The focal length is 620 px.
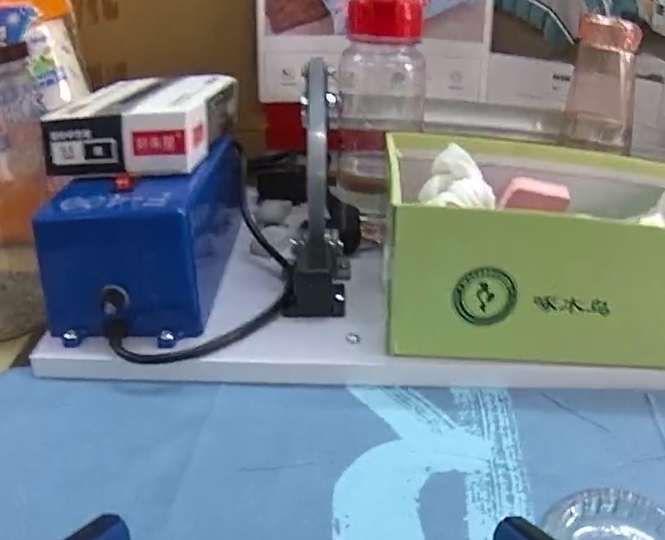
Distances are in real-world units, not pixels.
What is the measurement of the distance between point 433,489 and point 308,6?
41.2cm

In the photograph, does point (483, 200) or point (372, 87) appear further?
point (372, 87)

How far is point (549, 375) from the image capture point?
0.332 m

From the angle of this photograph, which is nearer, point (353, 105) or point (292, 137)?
point (353, 105)

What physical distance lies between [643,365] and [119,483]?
11.69 inches

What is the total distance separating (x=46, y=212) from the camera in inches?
12.69

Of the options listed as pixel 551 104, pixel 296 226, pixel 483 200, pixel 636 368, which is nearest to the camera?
pixel 636 368

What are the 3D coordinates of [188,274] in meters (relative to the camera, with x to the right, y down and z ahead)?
(-0.079, 0.001, 0.334)

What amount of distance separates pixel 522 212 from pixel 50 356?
0.890 feet

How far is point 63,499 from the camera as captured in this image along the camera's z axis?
25.2cm

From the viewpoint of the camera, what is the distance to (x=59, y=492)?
0.838 feet

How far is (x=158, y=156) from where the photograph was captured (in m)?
0.360

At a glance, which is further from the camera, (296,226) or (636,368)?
(296,226)

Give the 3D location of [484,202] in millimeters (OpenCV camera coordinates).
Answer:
(92, -43, 368)

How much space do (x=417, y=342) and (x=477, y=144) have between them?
17.7 centimetres

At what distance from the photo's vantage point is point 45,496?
25.3 centimetres

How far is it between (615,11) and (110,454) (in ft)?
1.857

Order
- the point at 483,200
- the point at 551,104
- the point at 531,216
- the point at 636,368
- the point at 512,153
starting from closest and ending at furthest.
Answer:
1. the point at 531,216
2. the point at 636,368
3. the point at 483,200
4. the point at 512,153
5. the point at 551,104

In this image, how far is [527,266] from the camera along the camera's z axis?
30.8cm

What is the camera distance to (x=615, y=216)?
1.457 ft

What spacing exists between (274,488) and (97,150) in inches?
9.12

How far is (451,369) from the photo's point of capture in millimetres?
331

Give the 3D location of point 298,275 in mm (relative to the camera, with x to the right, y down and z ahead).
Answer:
(-20, 3, 362)
